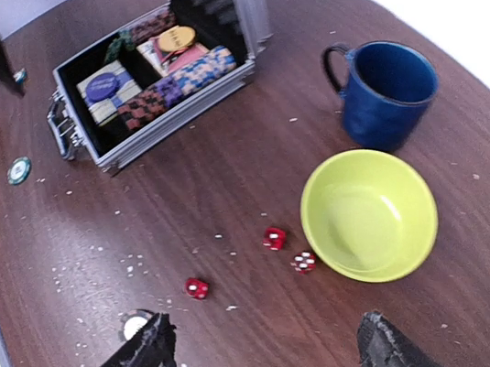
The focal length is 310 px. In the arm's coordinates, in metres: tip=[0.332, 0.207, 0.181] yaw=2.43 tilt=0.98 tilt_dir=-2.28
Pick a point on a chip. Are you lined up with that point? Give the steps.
Chip: at (20, 169)
Spot straight below the gripper: (266, 336)
Offset right in the image ≈ -0.313 m
Offset up in the image ≈ 0.163 m
Image right, in the arm's axes = (cos(yaw), sin(yaw)) = (cos(2.43), sin(2.43)) = (-0.757, 0.653)
Image up, in the arm's axes = (-sin(yaw), cos(yaw)) = (-0.653, -0.757)
Move = offset right * image right + offset up * image up = -0.313 * (-0.757, 0.653) + 0.163 * (-0.653, -0.757) = (0.131, -0.328) m
Target = tip + move = (0.332, 0.207) + (0.131, -0.328) = (0.463, -0.121) m
Distance to move = sqrt(0.131^2 + (-0.328)^2) = 0.353 m
Lined up (within 0.02 m)? 0.353 >= 0.02, so no
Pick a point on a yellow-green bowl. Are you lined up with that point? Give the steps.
Yellow-green bowl: at (368, 207)
Spot straight below the gripper: (266, 336)
Offset right in the image ≈ 0.095 m
Offset up in the image ≈ 0.109 m
Image right, in the arm's axes = (cos(yaw), sin(yaw)) = (cos(2.43), sin(2.43)) = (-0.757, 0.653)
Image up, in the arm's axes = (-sin(yaw), cos(yaw)) = (-0.653, -0.757)
Move = offset right * image right + offset up * image up = 0.095 * (-0.757, 0.653) + 0.109 * (-0.653, -0.757) = (-0.143, -0.020) m
Target = tip + move = (0.332, 0.207) + (-0.143, -0.020) = (0.189, 0.187) m
Distance to move = sqrt((-0.143)^2 + (-0.020)^2) = 0.144 m
Lined up (within 0.02 m)? 0.144 >= 0.02, so no
